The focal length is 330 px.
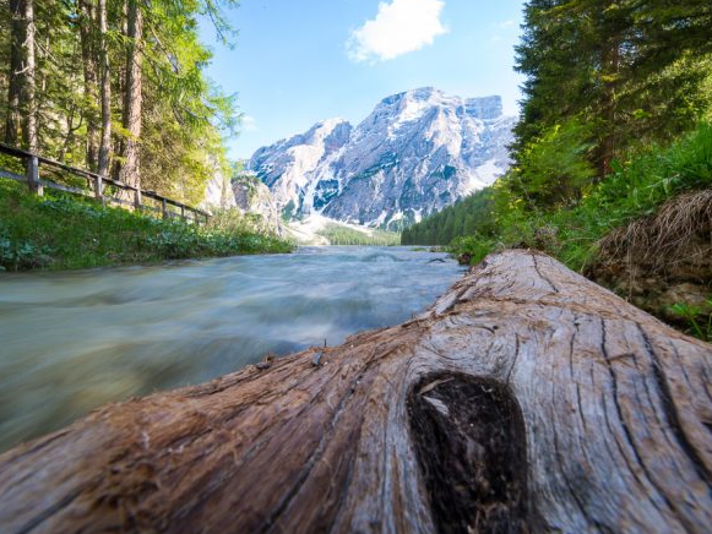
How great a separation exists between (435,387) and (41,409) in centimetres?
204

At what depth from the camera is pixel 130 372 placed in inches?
87.6

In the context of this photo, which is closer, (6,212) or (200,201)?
(6,212)

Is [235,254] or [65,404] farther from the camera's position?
[235,254]

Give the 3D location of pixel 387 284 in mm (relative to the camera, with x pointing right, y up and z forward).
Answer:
(618, -330, 6090)

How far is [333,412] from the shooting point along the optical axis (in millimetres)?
887

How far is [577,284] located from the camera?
2.03m

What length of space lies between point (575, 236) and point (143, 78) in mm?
16506

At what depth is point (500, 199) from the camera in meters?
11.1

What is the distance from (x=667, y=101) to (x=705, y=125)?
7.04 m

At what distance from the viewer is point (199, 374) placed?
2.33 m

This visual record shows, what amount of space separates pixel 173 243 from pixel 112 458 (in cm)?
865

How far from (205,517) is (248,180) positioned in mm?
18688

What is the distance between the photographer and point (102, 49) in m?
10.3

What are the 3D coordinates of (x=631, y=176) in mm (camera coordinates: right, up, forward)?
(3633, 1181, 4101)

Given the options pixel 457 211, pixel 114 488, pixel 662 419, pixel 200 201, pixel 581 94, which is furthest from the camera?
pixel 457 211

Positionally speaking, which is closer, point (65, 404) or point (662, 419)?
point (662, 419)

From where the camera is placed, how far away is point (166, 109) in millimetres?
13809

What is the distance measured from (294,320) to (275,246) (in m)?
11.2

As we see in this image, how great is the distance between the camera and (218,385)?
1.11 metres

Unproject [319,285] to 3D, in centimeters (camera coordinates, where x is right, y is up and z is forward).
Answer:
(-60, -33, 575)

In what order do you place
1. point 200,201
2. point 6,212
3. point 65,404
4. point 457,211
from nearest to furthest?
point 65,404
point 6,212
point 200,201
point 457,211

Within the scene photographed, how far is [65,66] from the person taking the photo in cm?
1284
